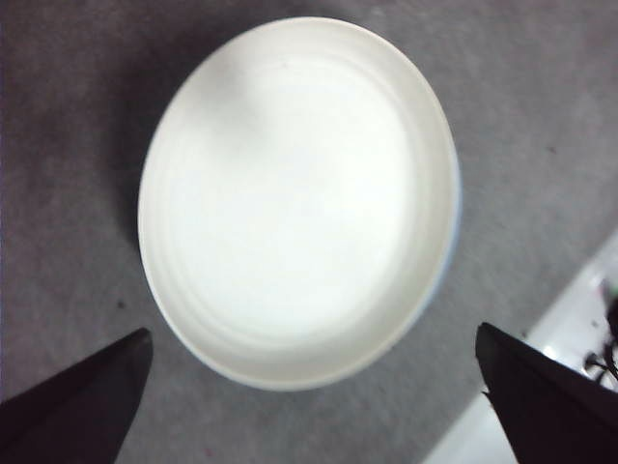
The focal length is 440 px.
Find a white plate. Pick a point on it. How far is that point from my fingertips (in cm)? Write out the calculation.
Where the fingertips would meet: pixel (319, 337), depth ≈ 12.3 cm
White plate: pixel (294, 193), depth ≈ 26.8 cm
Ahead = object depth − fingertip depth = 26.8 − 12.3 = 14.5 cm
Right of the fingertips ≈ -1.4 cm
Down from the fingertips ≈ -5.3 cm
Distance = √(ahead² + right² + down²) = √(14.5² + (-1.4)² + (-5.3)²) = 15.5 cm
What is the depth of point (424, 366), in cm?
34.5
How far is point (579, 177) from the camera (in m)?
0.40
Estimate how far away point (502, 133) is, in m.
0.35
